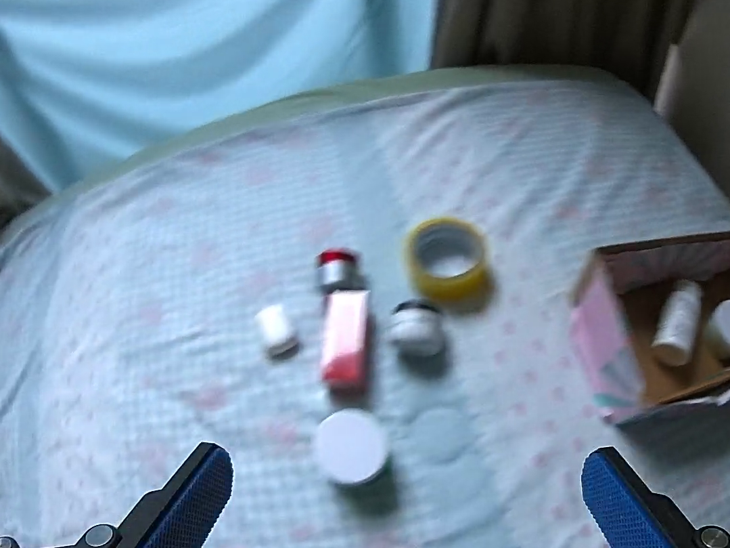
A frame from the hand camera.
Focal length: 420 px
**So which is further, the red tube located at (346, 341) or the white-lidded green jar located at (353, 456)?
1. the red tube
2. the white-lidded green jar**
1

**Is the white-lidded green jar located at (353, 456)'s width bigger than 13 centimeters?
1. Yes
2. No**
2

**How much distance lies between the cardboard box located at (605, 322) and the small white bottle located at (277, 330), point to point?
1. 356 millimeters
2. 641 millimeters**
1

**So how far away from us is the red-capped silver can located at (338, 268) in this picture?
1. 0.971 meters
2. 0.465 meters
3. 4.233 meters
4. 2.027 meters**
2

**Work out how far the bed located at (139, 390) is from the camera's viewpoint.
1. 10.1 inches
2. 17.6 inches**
2

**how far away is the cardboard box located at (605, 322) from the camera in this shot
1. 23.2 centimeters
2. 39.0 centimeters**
2

